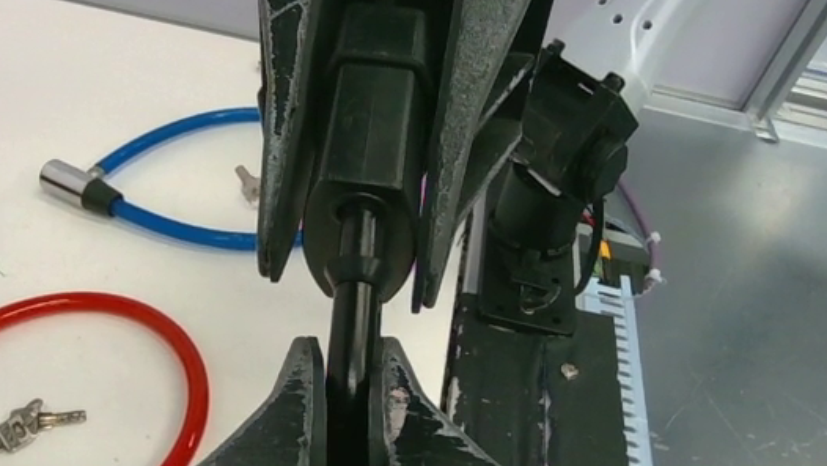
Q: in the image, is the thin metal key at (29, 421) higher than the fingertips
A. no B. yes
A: A.
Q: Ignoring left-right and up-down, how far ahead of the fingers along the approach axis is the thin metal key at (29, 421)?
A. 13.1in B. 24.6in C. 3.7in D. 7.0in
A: C.
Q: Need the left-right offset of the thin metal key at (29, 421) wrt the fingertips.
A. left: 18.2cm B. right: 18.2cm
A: A.
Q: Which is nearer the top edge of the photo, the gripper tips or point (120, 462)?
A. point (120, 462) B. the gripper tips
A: B.
